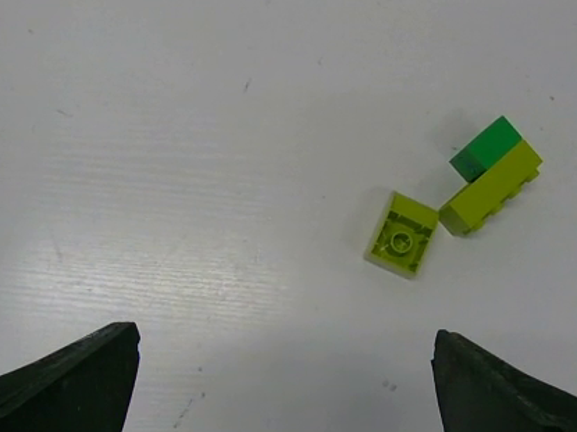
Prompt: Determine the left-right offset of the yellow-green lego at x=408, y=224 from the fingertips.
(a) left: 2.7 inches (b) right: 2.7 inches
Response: (b) right: 2.7 inches

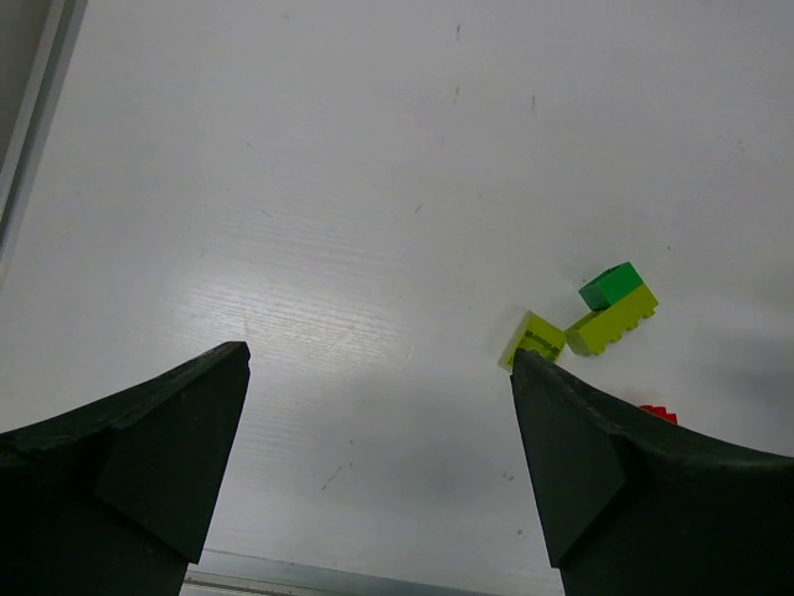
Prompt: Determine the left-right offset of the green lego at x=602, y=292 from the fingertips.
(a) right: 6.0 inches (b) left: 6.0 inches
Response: (a) right: 6.0 inches

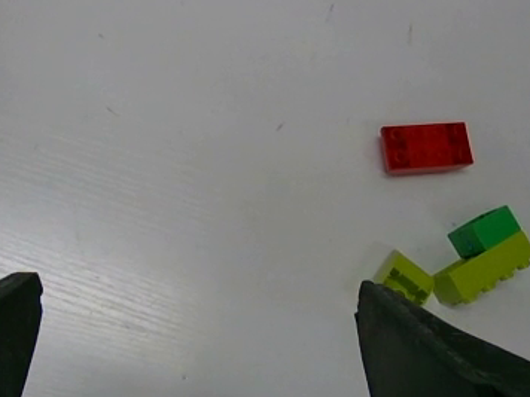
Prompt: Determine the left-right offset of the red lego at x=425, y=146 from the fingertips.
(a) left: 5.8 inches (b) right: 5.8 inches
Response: (b) right: 5.8 inches

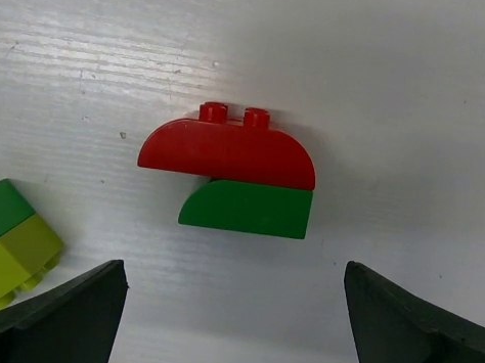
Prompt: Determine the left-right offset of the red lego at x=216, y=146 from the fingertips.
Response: left: 0.2 inches

